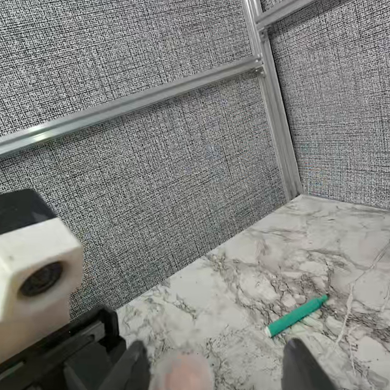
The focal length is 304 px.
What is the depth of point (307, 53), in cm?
77.7
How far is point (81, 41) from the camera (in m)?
0.647
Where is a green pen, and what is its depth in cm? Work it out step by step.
Location: (298, 315)
Edges: (266, 333), (328, 295)
Apparent size = √((328 − 266)² + (333 − 295)²) = 73 px
Actual size ≈ 11.7 cm
Distance from the camera = focal length × actual size ÷ apparent size = 304 × 11.7 ÷ 73 = 48.7 cm
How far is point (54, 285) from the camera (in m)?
0.136
